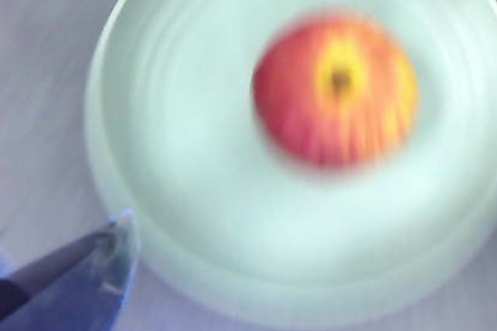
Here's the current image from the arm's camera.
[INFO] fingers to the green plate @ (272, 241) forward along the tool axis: 11.0 cm
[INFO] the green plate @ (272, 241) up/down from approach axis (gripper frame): 7.5 cm down
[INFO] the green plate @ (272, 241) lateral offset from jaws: 2.6 cm to the left
